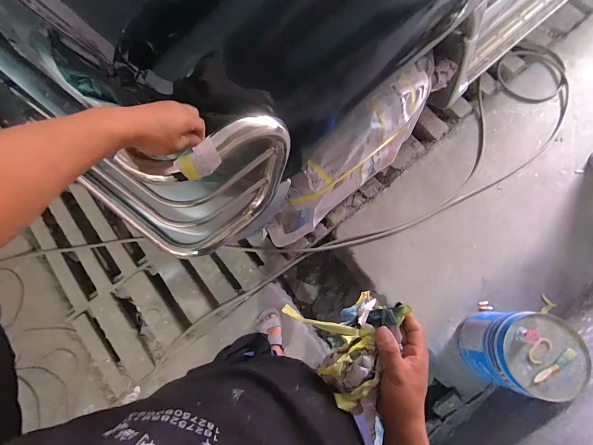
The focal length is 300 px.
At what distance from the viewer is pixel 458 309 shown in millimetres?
1471

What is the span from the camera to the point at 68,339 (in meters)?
1.45

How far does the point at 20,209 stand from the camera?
0.28 meters

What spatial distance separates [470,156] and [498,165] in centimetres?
16.3

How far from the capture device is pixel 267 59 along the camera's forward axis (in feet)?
1.77

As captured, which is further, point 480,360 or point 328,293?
point 328,293

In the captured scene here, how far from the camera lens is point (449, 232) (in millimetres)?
1560

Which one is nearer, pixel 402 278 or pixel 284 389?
pixel 284 389

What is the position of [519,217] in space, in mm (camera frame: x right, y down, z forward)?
(1156, -23, 1558)

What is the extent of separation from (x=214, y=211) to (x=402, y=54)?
1.755 feet

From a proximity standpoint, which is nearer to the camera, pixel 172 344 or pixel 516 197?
pixel 172 344

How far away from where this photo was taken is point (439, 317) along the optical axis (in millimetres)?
1477

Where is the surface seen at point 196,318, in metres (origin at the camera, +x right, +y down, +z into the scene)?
(-0.479, 0.460, 1.422)

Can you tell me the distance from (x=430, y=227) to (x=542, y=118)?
0.96m

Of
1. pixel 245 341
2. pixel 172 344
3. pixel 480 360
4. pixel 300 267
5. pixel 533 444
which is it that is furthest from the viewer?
pixel 300 267

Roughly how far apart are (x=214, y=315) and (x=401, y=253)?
998 millimetres

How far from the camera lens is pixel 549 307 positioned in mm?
1466

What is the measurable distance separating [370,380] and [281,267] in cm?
110.0

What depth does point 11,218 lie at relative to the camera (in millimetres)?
273

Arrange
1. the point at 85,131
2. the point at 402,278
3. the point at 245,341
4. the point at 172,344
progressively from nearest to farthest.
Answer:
the point at 85,131 < the point at 245,341 < the point at 172,344 < the point at 402,278

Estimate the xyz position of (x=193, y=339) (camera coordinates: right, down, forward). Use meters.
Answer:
(-0.488, 0.551, 1.396)

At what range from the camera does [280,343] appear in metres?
1.28

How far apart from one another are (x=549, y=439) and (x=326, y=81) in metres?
1.26
